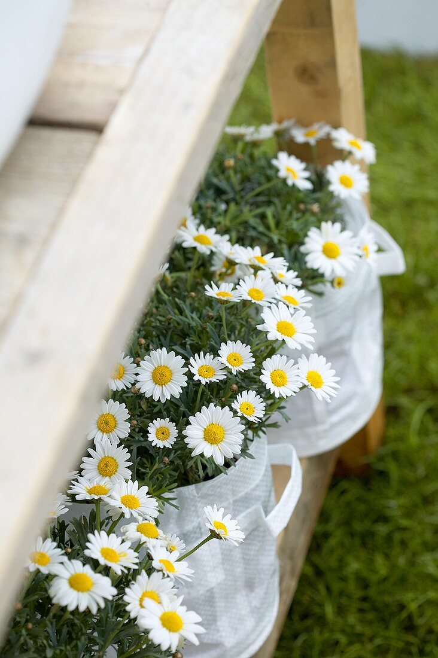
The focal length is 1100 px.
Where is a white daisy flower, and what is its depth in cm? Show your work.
Position in the image: (80, 587)
Opposite edges: (52, 580), (113, 596)
Span in pixels = sqrt((113 - 52)^2 + (596 - 580)^2) = 63 px
Real span: about 3.7 cm
Distance from the camera = focal length * real span / span in pixels = 1100 * 3.7 / 63 = 64.6 cm
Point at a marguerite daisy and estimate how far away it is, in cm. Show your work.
Position in the image: (215, 433)
Opposite edges: (189, 422), (241, 444)
Span in pixels = sqrt((241 - 189)^2 + (444 - 422)^2) = 56 px
Real span: about 3.7 cm
Distance from the camera = focal length * real span / span in pixels = 1100 * 3.7 / 56 = 72.7 cm
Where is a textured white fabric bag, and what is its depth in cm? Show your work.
Position in the image: (345, 350)
Opposite edges: (315, 453), (379, 226)
Span in pixels = sqrt((379 - 315)^2 + (453 - 226)^2) = 236 px
Real span: about 21.1 cm
Distance from the camera = focal length * real span / span in pixels = 1100 * 21.1 / 236 = 98.3 cm
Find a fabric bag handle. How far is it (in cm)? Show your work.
Position in the image: (290, 488)
Opposite edges: (276, 536), (288, 443)
Span in pixels = sqrt((288 - 276)^2 + (536 - 443)^2) = 94 px
Real span: about 7.1 cm
Distance from the camera = focal length * real span / span in pixels = 1100 * 7.1 / 94 = 83.1 cm
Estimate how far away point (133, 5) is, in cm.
65.2
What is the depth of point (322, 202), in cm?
95.5
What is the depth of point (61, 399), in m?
0.519
